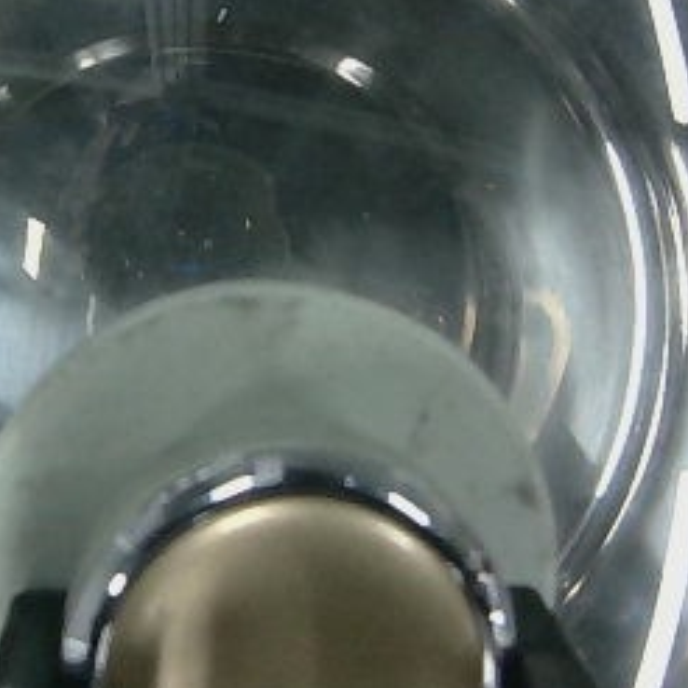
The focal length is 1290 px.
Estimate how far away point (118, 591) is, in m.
0.138
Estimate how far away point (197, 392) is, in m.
0.161
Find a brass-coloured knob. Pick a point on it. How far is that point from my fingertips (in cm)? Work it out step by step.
Where the fingertips would meet: pixel (275, 667), depth ≈ 16.0 cm
Brass-coloured knob: pixel (289, 667), depth ≈ 13.7 cm
Forward = object depth - fingertip depth = 13.7 - 16.0 = -2.3 cm
Right of the fingertips ≈ 0.0 cm
Down from the fingertips ≈ -0.9 cm
Straight-line distance = sqrt(forward^2 + right^2 + down^2) = sqrt((-2.3)^2 + 0.0^2 + (-0.9)^2) = 2.5 cm
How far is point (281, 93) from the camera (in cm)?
26.6
